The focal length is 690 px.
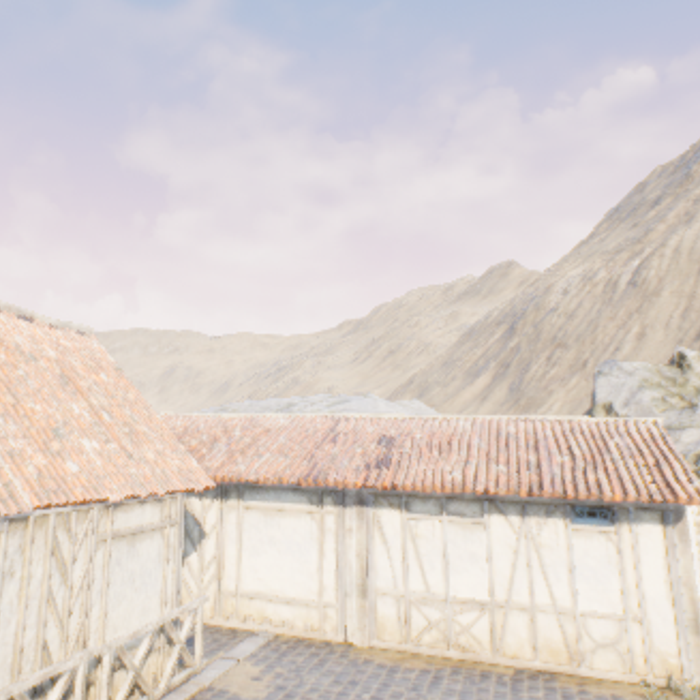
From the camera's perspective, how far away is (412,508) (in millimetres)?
14649

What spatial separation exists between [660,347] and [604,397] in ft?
91.4

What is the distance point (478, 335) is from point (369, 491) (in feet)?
225

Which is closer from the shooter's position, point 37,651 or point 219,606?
point 37,651

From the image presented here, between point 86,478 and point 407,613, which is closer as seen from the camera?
point 86,478

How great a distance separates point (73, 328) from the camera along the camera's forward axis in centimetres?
1339

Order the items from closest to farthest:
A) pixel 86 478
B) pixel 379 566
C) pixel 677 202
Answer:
pixel 86 478
pixel 379 566
pixel 677 202

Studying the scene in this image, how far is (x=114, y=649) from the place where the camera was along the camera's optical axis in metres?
9.94

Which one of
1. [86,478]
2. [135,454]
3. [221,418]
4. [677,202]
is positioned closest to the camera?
[86,478]

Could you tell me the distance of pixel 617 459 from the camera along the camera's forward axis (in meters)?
14.7

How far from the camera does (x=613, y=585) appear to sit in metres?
13.8

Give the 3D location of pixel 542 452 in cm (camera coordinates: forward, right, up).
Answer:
(1514, 370, -195)

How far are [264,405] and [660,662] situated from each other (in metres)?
21.4

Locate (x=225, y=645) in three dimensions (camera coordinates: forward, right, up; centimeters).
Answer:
(1388, -253, -561)

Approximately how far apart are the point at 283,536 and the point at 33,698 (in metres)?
7.33

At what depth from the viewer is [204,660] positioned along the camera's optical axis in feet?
39.9

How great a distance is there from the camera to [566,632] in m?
13.9

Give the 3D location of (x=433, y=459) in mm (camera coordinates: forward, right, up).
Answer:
(15030, 1556, -2141)

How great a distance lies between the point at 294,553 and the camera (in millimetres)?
15069

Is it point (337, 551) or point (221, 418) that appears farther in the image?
point (221, 418)

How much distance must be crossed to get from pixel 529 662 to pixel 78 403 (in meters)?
9.29

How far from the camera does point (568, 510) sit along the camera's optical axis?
14043mm

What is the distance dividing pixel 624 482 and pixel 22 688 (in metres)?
10.3
